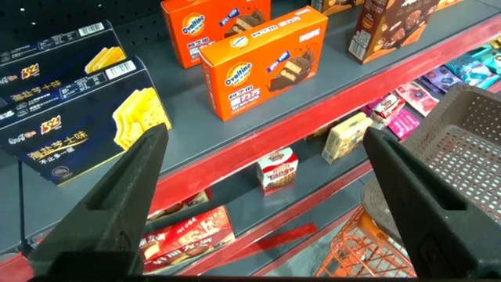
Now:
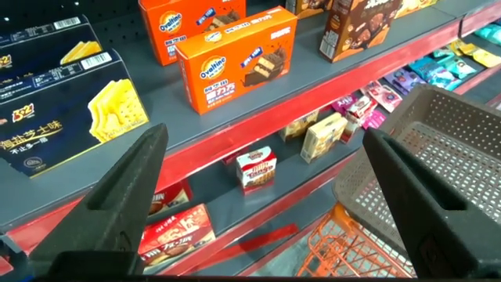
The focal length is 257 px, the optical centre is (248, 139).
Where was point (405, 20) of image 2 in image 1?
[444, 14]
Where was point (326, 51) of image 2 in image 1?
[356, 52]
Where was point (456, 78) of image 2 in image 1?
[493, 73]
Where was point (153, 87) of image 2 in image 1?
[175, 91]
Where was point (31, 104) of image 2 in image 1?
[58, 116]
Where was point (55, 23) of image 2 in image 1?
[80, 30]
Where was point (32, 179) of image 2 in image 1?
[60, 187]
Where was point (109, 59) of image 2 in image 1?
[134, 68]
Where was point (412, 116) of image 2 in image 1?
[447, 119]
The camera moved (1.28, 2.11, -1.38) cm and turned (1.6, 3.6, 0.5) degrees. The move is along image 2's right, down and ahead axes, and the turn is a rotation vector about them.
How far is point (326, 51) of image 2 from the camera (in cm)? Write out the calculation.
Match in image 1: (356, 52)
Lens distortion: small
With the camera's turn undone = (356, 52) rotated by (-1.6, -3.6, -0.5) degrees = (336, 61)
Parallax in x = 336 - 326 = 10 px
Pixels from centre = 336 - 248 = 88 px
Depth = (focal length * move right - pixels from centre * move ahead) / parallax = (257 * 1.28 - 88 * (-1.38)) / 10 = (328.96 - (-121.44)) / 10 = 450.4 / 10 = 45.0 cm
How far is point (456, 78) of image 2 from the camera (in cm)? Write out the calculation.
Match in image 1: (493, 73)
Lens distortion: small
With the camera's turn undone = (493, 73) rotated by (-1.6, -3.6, -0.5) degrees = (462, 82)
Parallax in x = 462 - 456 = 6 px, too small to triangulate
Depth ≈ 105.8 cm
